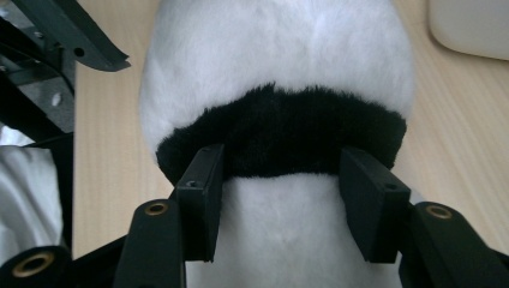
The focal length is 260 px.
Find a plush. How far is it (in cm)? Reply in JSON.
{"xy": [276, 54], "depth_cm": 9.8}
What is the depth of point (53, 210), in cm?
29.9
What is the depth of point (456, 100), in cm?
21.2
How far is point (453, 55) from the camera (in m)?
0.227
